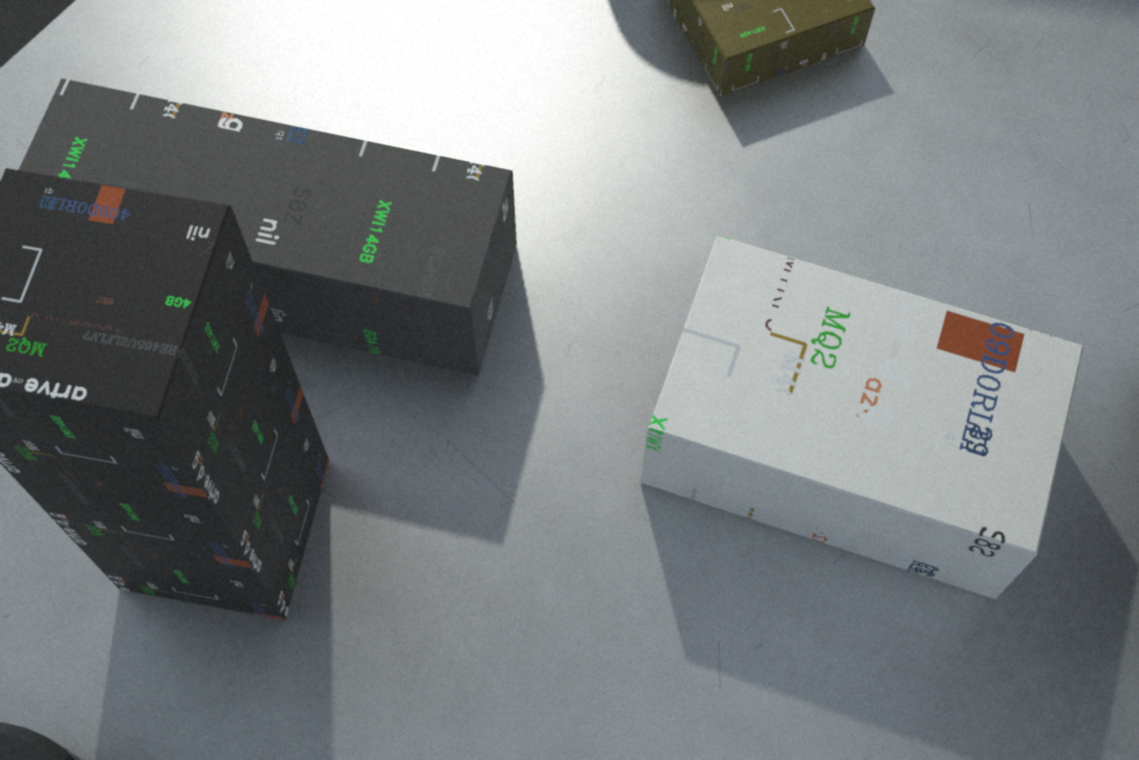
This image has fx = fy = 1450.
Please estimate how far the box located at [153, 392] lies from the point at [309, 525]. 20.6 cm.
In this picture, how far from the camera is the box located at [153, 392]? 41.1 cm.
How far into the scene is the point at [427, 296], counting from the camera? 58.8 cm.
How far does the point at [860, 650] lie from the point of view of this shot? 59.2 cm.
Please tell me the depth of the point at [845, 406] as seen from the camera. 57.3 cm.
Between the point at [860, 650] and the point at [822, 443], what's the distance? 9.2 cm.
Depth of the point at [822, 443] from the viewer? 56.6 cm.
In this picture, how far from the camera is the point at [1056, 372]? 57.9 cm.
